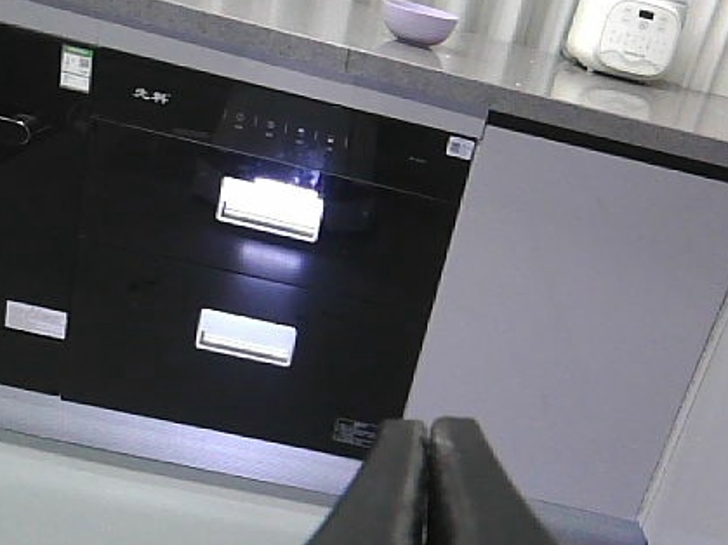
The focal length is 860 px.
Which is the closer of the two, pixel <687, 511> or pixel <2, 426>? Pixel <687, 511>.
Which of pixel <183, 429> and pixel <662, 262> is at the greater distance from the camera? Pixel <183, 429>.
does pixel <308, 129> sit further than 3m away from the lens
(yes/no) No.
